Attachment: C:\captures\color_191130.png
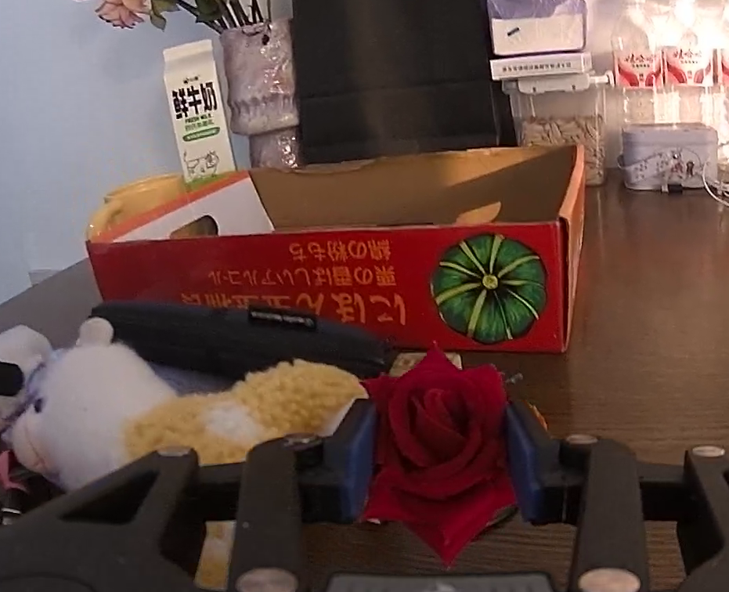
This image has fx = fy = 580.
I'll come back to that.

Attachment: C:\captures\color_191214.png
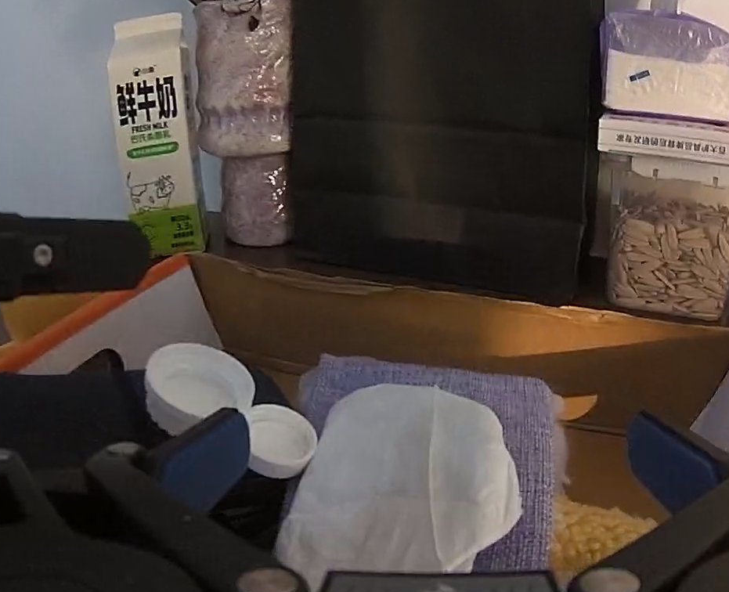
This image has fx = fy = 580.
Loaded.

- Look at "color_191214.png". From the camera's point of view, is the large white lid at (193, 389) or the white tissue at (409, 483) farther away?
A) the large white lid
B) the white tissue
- A
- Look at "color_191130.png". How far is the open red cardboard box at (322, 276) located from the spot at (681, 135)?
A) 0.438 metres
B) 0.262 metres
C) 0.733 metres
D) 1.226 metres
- A
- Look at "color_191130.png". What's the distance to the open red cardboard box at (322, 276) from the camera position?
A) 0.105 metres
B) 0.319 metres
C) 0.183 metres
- B
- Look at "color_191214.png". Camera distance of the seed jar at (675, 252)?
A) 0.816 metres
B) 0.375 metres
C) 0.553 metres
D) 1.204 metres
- B
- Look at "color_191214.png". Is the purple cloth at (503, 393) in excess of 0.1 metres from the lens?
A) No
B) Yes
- B
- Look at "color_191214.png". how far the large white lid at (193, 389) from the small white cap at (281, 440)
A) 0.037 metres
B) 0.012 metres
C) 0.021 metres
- A
